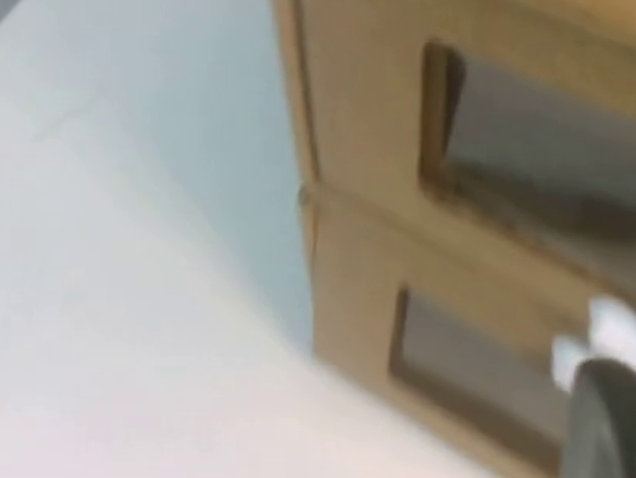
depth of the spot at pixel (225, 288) 49.1 centimeters
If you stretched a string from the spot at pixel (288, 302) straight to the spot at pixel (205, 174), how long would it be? 10.0 centimeters
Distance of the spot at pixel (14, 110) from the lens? 57.8 centimeters
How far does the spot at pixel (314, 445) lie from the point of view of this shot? 43.6 centimeters
